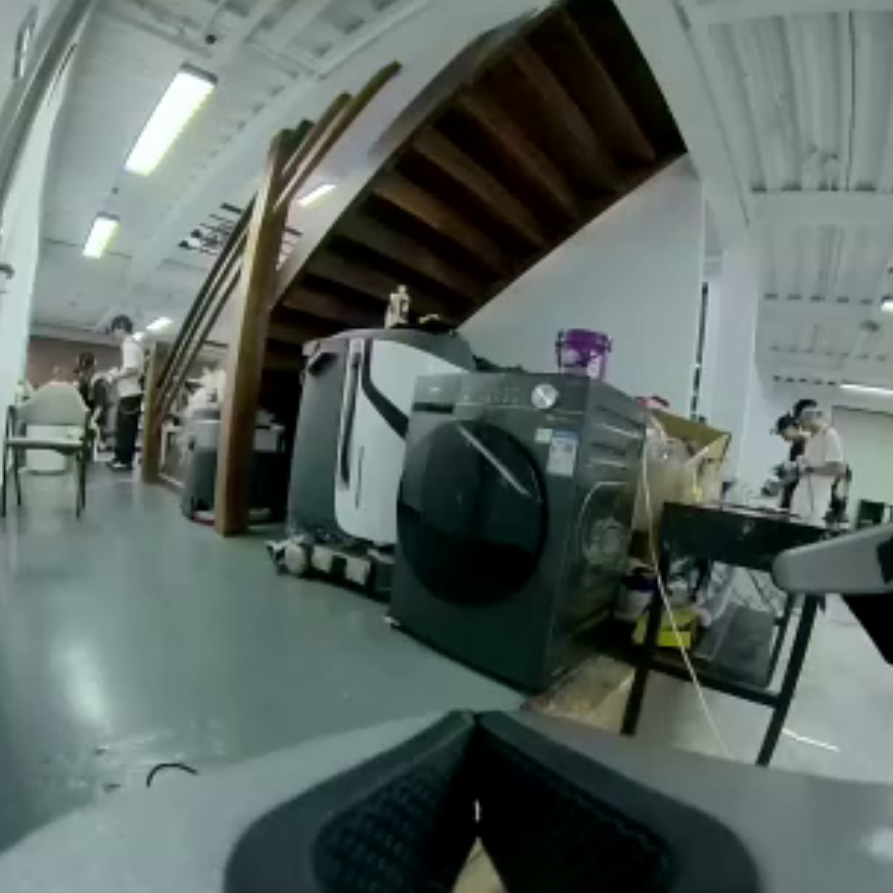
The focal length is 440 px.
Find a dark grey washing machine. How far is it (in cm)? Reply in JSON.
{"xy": [521, 471], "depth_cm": 108.7}
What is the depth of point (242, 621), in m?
1.347
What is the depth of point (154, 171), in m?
2.472
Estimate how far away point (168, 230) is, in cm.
319.9
